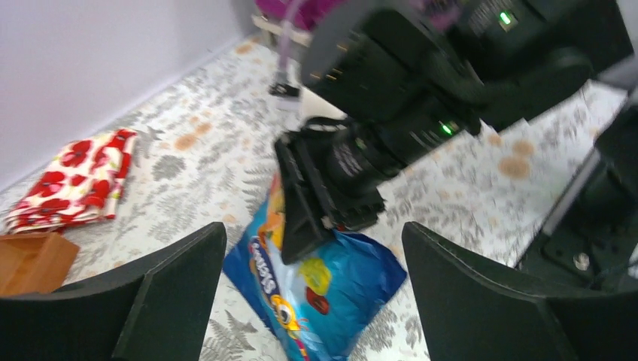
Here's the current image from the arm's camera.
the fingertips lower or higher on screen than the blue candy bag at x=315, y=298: higher
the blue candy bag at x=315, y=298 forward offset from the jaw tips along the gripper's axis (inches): 0.7
